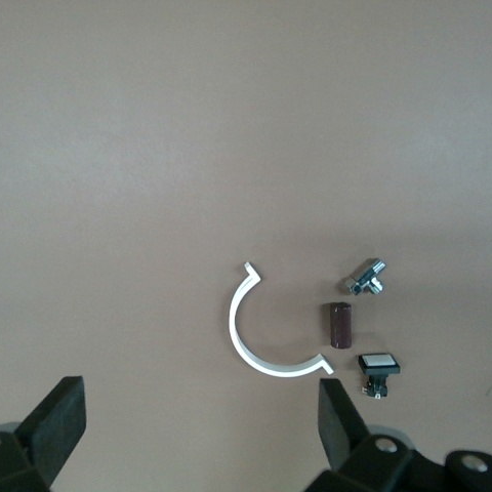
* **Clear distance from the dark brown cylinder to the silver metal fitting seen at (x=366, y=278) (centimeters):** 1.7
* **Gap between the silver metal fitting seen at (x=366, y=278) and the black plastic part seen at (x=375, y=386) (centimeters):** 8.4
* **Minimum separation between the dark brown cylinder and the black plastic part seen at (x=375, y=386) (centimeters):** 3.1
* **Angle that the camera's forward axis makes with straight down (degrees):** 8
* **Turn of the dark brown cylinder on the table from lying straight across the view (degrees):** 88
